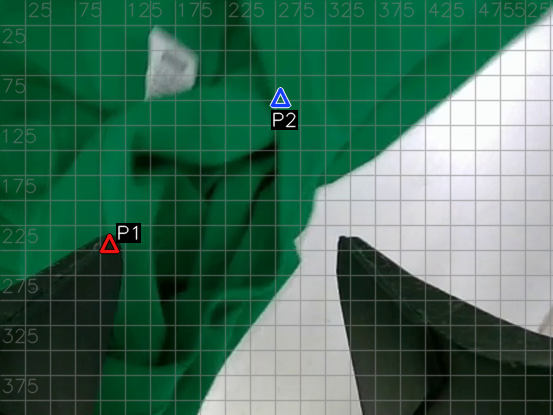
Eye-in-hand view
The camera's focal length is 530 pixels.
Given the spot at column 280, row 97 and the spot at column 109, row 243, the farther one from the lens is the spot at column 280, row 97.
